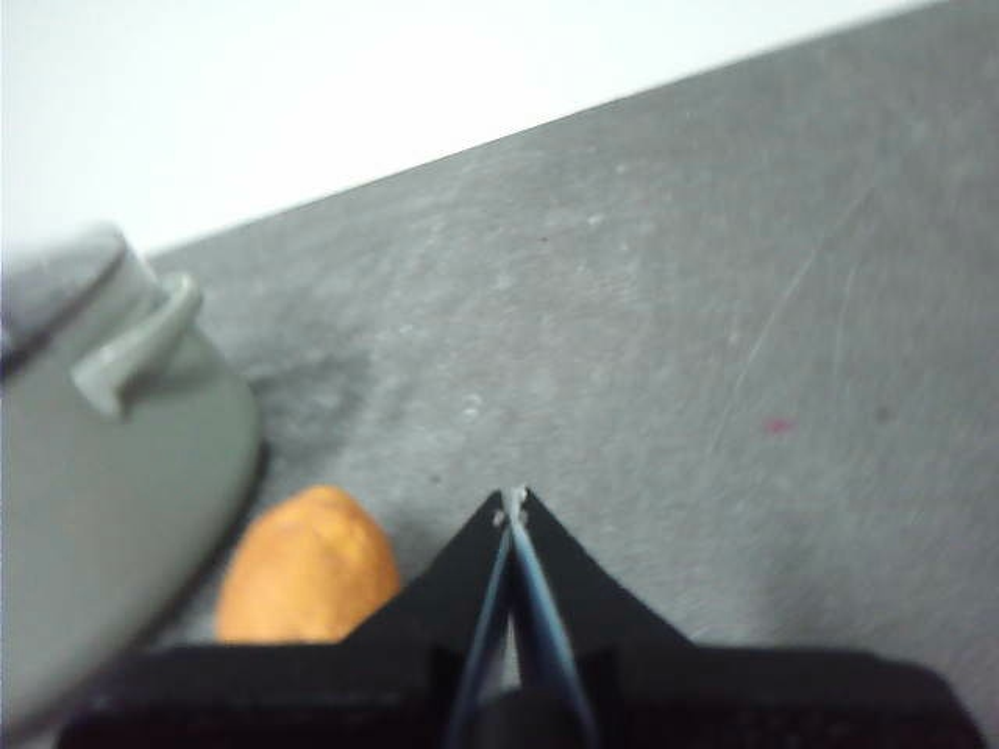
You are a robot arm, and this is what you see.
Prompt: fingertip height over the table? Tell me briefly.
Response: The fingertips are 118 mm off the table.

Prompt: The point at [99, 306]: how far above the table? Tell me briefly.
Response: The point at [99, 306] is 133 mm above the table.

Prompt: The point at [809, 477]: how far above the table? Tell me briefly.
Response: Relative to the table, the height of the point at [809, 477] is 0 mm.

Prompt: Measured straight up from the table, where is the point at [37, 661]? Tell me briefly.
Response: Measured up from the table, the point at [37, 661] is at 39 mm.

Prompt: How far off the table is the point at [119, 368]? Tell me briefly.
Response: The point at [119, 368] is 116 mm above the table.

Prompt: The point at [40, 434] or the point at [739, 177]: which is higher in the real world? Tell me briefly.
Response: Of the point at [40, 434] and the point at [739, 177], the point at [40, 434] is higher.

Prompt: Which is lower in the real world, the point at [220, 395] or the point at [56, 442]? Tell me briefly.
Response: Of the point at [220, 395] and the point at [56, 442], the point at [220, 395] is lower.

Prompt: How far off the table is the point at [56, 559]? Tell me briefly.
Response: Relative to the table, the height of the point at [56, 559] is 69 mm.

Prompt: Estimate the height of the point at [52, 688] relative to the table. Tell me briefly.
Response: The point at [52, 688] is 21 mm above the table.

